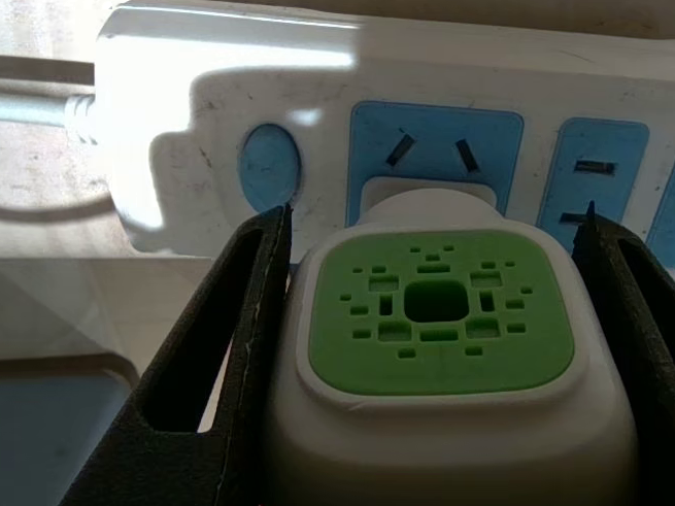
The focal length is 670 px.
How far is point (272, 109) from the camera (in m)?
0.137
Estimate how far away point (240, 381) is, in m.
0.083
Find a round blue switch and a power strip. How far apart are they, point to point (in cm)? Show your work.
Round blue switch: at (268, 154), depth ≈ 14.1 cm
Power strip: at (273, 105), depth ≈ 13.6 cm
Difference across the image ≈ 0.9 cm
Depth difference = 14.1 − 13.6 = 0.5 cm
Distance = √(difference across the image² + depth difference²) = √(0.9² + 0.5²) = 1.0 cm
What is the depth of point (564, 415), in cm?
7.7
